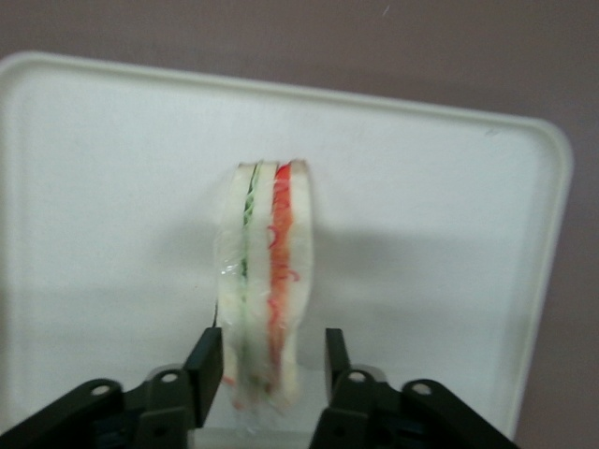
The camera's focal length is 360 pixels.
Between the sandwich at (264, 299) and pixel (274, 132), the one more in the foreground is the sandwich at (264, 299).
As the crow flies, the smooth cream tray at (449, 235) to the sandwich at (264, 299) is 6 inches.
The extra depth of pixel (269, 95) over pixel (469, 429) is 6 inches.
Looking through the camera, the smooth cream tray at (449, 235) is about 10 inches away.
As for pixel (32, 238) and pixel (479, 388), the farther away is pixel (479, 388).
